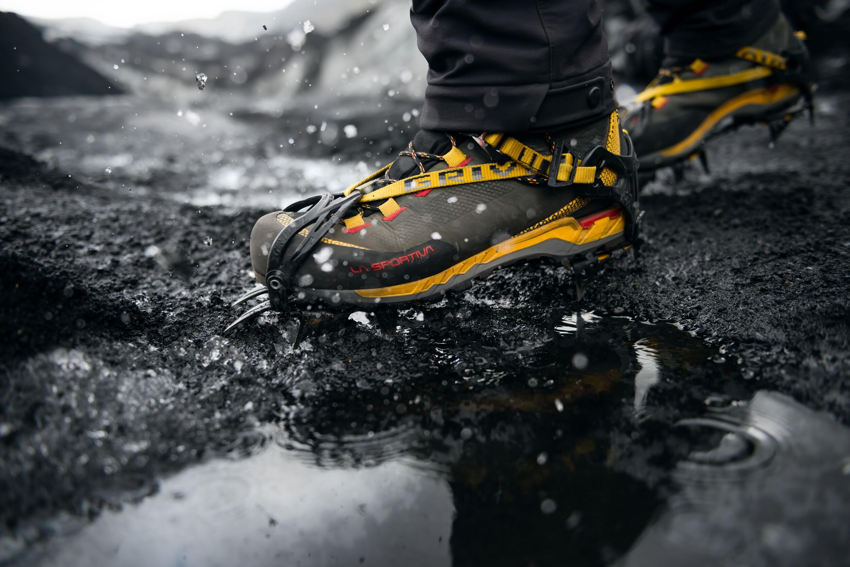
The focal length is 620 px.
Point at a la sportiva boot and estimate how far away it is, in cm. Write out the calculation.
Position in the image: (452, 218)
Opposite edges: (255, 265), (636, 173)
Size in the image = √((636 - 255)² + (265 - 173)²) = 392 px
True size ≈ 30.3 cm
Depth = focal length · true size / size in the image = 620 · 30.3 / 392 = 47.9 cm
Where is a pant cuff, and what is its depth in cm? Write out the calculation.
Position in the image: (519, 105)
Opposite edges: (422, 113), (613, 96)
Size in the image = √((613 - 422)² + (113 - 96)²) = 192 px
True size ≈ 14.4 cm
Depth = focal length · true size / size in the image = 620 · 14.4 / 192 = 46.5 cm
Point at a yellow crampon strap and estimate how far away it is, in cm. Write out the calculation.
Position in the image: (478, 172)
Opposite edges: (344, 191), (594, 167)
Size in the image = √((594 - 344)² + (191 - 167)²) = 251 px
True size ≈ 19.4 cm
Depth = focal length · true size / size in the image = 620 · 19.4 / 251 = 47.9 cm
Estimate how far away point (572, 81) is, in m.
0.468
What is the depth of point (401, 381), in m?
0.422
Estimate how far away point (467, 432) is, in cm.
37.8
